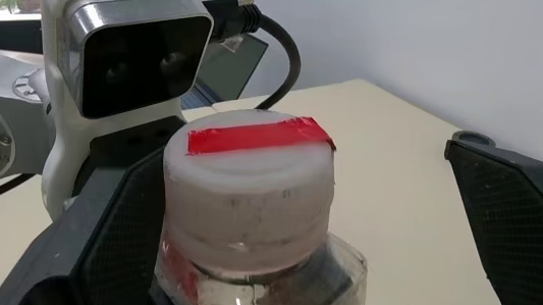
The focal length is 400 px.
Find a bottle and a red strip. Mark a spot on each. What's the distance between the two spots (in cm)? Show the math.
Bottle: pixel (253, 266), depth ≈ 8.8 cm
Red strip: pixel (295, 131), depth ≈ 9.8 cm
Gap across the image ≈ 3.1 cm
Depth gap = 9.8 - 8.8 = 1.0 cm
Distance = √(gap across the image² + depth gap²) = √(3.1² + 1.0²) = 3.3 cm
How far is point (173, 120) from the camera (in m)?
0.153
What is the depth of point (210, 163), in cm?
8.7
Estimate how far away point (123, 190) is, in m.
0.072
